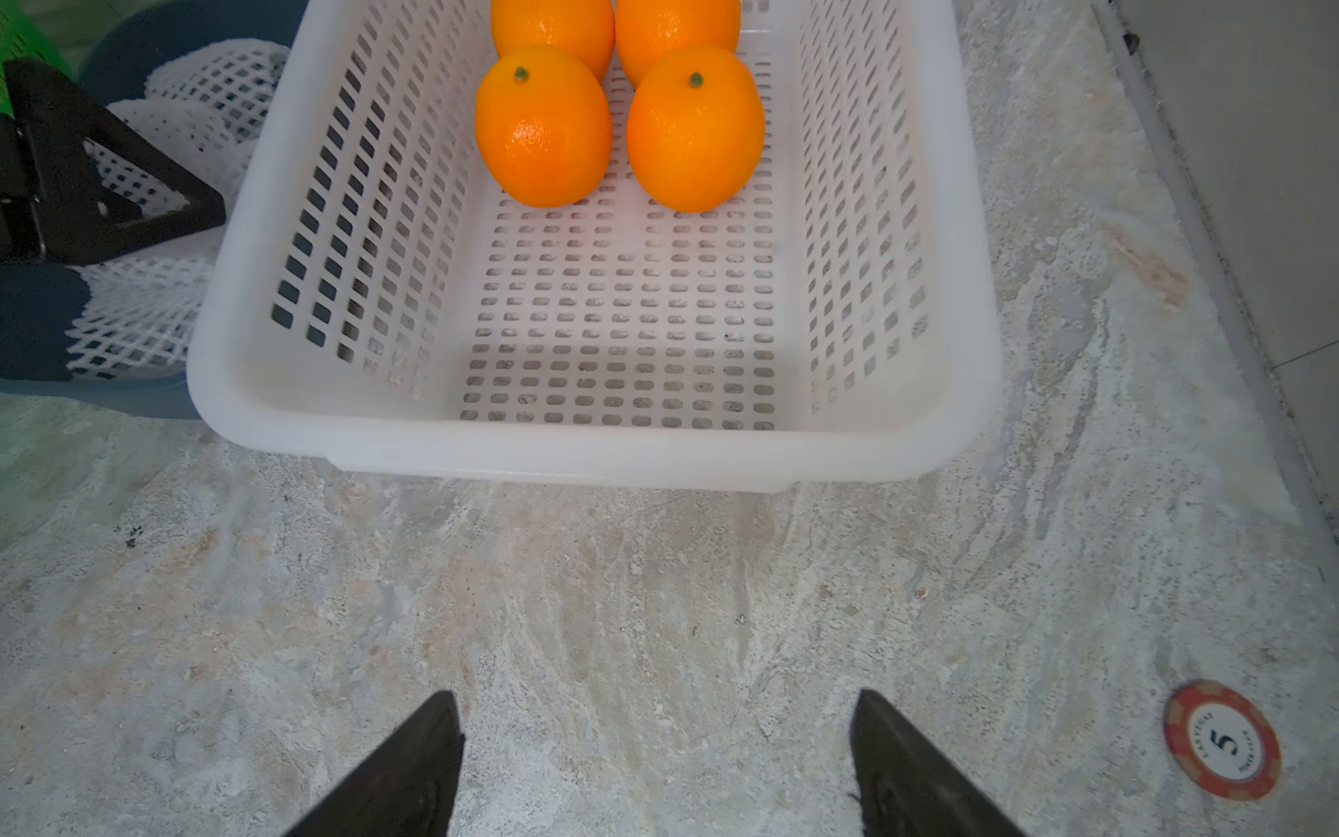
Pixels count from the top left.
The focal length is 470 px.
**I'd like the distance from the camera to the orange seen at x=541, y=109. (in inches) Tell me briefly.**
The distance from the camera to the orange seen at x=541, y=109 is 9.5 inches.

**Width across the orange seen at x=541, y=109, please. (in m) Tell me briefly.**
The orange seen at x=541, y=109 measures 0.072 metres across.

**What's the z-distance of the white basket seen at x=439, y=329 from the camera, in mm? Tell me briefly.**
The white basket seen at x=439, y=329 lies at roughly 261 millimetres from the camera.

